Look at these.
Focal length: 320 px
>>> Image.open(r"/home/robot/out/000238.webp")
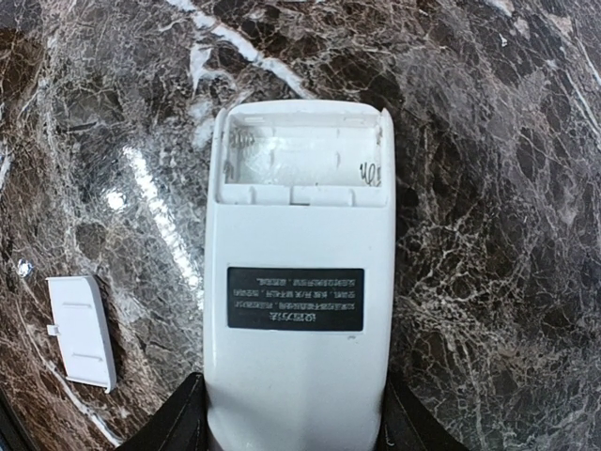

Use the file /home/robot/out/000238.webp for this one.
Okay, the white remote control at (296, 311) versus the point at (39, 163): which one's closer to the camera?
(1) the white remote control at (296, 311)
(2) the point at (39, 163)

(1) the white remote control at (296, 311)

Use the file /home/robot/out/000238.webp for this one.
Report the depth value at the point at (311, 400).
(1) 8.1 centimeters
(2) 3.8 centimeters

(1) 8.1 centimeters

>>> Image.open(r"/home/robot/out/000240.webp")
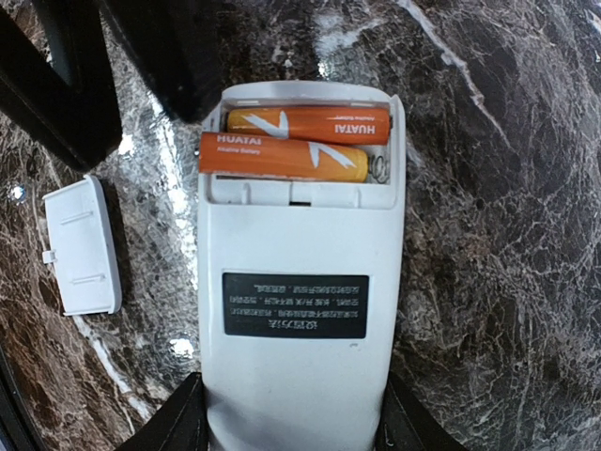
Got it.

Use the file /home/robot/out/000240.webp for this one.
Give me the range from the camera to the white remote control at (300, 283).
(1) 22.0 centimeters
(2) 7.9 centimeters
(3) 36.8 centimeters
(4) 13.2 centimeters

(2) 7.9 centimeters

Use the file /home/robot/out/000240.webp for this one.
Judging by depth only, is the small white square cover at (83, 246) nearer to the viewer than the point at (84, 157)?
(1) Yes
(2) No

(2) No

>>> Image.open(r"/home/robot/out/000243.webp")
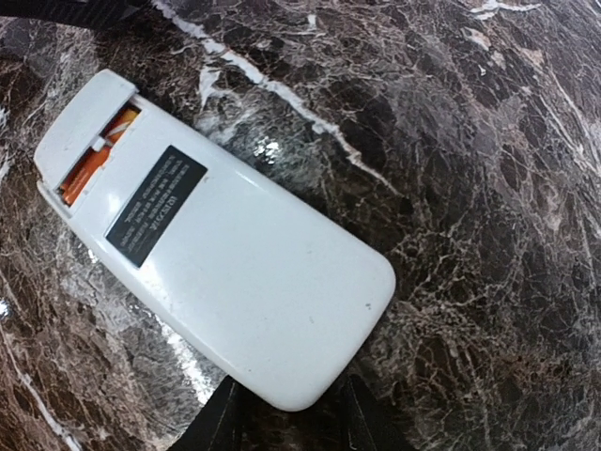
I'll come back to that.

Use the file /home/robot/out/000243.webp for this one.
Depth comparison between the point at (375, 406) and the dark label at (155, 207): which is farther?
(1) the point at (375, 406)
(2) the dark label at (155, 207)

(2) the dark label at (155, 207)

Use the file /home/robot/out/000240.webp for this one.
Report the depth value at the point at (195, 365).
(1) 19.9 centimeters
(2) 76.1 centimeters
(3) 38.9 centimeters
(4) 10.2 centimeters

(4) 10.2 centimeters

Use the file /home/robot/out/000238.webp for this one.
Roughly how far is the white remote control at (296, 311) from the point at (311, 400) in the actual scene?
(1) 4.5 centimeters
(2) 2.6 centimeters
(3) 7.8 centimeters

(2) 2.6 centimeters

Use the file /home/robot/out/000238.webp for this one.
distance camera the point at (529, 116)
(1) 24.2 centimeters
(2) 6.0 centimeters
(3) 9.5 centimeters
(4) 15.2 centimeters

(3) 9.5 centimeters

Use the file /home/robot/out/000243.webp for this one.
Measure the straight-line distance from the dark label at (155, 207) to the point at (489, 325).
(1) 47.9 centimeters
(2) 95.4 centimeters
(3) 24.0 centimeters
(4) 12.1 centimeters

(4) 12.1 centimeters

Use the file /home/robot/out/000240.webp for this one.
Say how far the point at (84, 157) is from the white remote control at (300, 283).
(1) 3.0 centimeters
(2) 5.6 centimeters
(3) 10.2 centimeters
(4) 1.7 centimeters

(2) 5.6 centimeters

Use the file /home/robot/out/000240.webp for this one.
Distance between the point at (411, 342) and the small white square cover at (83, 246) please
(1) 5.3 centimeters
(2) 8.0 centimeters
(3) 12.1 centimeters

(3) 12.1 centimeters

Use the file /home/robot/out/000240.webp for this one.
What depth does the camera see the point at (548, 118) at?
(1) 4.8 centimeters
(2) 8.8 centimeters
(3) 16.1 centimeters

(2) 8.8 centimeters

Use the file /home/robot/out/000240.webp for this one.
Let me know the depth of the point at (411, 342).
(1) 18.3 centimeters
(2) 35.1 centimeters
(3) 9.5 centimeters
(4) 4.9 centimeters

(3) 9.5 centimeters

